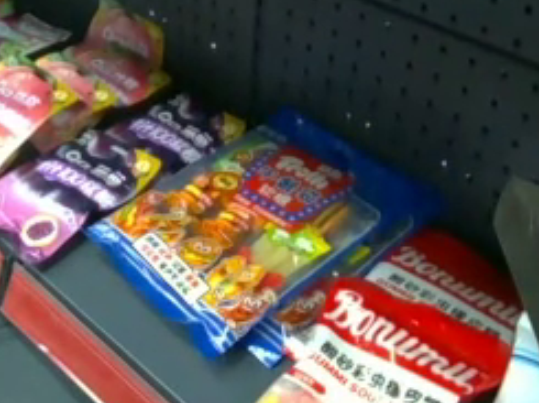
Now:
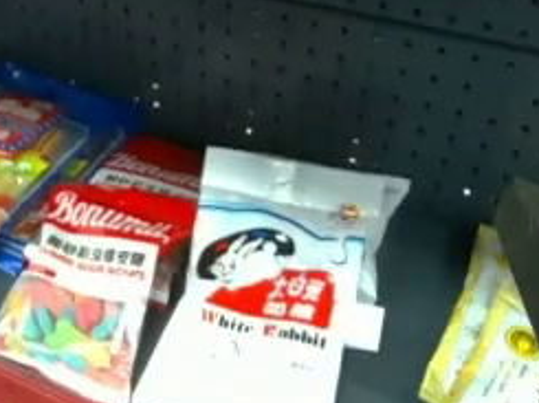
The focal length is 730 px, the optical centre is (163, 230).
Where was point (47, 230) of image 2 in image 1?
[322, 333]
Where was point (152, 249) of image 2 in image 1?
[452, 400]
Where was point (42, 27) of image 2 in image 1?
[348, 84]
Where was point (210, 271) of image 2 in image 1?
out of view
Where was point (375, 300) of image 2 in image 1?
out of view
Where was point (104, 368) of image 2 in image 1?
out of view
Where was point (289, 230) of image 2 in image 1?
out of view
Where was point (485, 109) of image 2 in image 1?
out of view
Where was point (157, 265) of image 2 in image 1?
out of view
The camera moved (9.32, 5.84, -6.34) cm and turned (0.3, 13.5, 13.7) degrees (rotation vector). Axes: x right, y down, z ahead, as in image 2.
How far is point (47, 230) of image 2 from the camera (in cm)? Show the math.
Match in image 1: (322, 333)
Lens distortion: small
Without the rotation = (322, 333) rotated by (-0.3, -13.5, -13.7) degrees = (169, 315)
Shift in x = 169 - 47 = 122 px
Pixels from centre = 169 - 163 = 6 px
Depth = (focal length * move right - pixels from centre * move ahead) / shift = (730 * 9.32 - 6 * (-6.34)) / 122 = (6803.6 - (-38.04)) / 122 = 6841.64 / 122 = 56.1 cm
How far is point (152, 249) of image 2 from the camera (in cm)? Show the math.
Match in image 1: (452, 400)
Lens distortion: small
Without the rotation = (452, 400) rotated by (-0.3, -13.5, -13.7) degrees = (298, 344)
Shift in x = 298 - 152 = 146 px
Pixels from centre = 298 - 163 = 135 px
Depth = (focal length * move right - pixels from centre * move ahead) / shift = (730 * 9.32 - 135 * (-6.34)) / 146 = (6803.6 - (-855.9)) / 146 = 7659.5 / 146 = 52.5 cm
